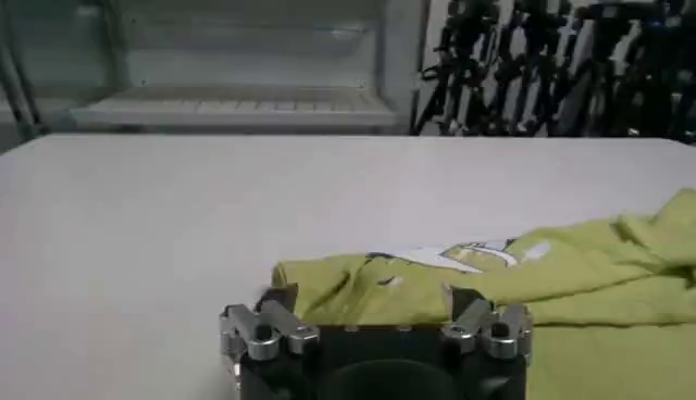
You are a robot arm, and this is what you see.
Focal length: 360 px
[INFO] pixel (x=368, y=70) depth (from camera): 137.1 cm
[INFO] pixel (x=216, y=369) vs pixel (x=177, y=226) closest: Pixel (x=216, y=369)
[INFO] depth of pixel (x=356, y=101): 122.0 cm
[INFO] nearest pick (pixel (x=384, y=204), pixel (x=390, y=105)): Pixel (x=384, y=204)
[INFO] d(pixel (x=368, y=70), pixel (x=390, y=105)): 31.1 cm
